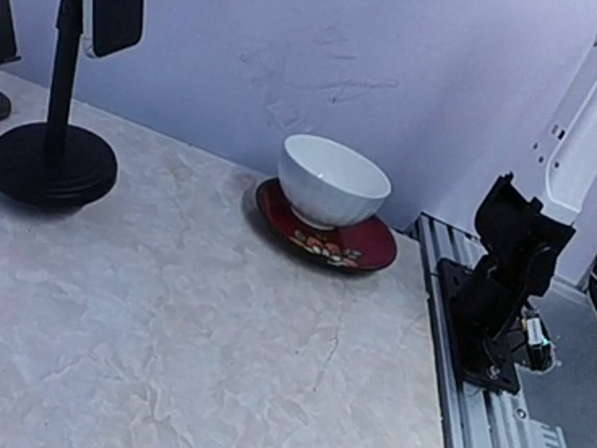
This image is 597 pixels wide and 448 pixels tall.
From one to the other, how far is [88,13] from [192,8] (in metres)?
0.350

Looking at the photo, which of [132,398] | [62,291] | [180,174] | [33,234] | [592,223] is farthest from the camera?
[592,223]

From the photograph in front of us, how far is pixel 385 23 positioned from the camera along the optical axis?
0.653m

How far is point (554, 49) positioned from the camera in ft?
2.108

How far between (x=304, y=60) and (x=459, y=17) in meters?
0.198

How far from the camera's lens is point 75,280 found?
0.397 metres

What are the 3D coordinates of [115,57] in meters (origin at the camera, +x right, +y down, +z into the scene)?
(-0.234, -0.217, 0.696)

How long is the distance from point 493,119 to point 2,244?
22.79 inches

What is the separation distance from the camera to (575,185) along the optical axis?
461 mm

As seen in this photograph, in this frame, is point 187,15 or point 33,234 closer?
point 33,234

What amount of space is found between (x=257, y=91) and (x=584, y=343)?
51.4 centimetres

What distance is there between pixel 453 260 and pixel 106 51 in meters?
0.484

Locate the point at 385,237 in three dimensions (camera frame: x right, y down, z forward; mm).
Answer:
(94, 15, 620)

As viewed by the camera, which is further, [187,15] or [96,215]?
[187,15]

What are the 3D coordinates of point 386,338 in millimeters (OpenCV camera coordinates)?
(78, 100, 495)

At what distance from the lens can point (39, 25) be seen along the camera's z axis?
0.682 meters

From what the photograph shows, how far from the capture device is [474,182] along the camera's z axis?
73.5 centimetres

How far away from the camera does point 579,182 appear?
18.08 inches

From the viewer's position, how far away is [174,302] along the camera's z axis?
42.2 cm

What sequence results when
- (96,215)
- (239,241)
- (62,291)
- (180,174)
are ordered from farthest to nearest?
(180,174) → (239,241) → (96,215) → (62,291)

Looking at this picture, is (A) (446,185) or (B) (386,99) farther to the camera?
(A) (446,185)

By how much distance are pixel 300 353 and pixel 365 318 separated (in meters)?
0.094

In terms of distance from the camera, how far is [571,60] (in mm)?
646
